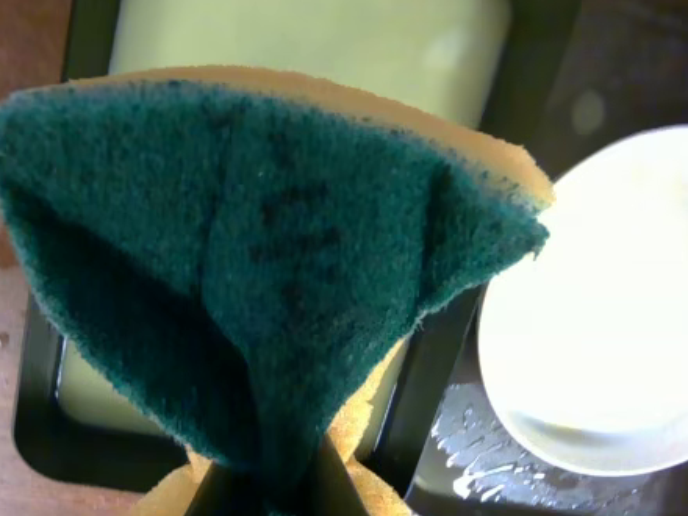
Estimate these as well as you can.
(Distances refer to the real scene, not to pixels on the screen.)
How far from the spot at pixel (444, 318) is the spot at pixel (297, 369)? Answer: approx. 18.9 centimeters
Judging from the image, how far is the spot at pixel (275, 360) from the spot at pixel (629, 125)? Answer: approx. 26.6 centimeters
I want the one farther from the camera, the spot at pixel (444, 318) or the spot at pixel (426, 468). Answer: the spot at pixel (426, 468)
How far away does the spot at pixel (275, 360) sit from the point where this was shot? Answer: approx. 7.3 centimeters
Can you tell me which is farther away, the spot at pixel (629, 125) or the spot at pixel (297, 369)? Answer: the spot at pixel (629, 125)
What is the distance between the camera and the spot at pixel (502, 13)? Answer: approx. 24.6 centimeters
